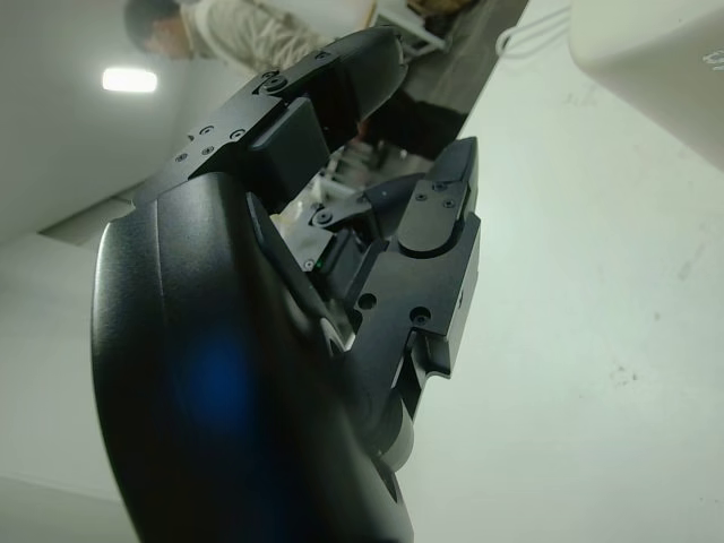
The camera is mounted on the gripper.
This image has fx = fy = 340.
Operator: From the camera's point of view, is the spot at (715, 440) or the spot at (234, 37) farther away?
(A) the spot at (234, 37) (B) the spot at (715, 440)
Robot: (A)
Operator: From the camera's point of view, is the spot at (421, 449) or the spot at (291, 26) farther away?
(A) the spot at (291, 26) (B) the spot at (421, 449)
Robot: (A)
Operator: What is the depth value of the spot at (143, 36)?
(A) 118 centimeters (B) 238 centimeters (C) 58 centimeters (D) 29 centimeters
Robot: (A)
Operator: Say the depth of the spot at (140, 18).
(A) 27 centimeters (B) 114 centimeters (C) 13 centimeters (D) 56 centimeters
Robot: (B)
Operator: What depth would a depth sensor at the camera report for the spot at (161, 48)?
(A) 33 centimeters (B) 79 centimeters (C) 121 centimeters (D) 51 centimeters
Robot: (C)
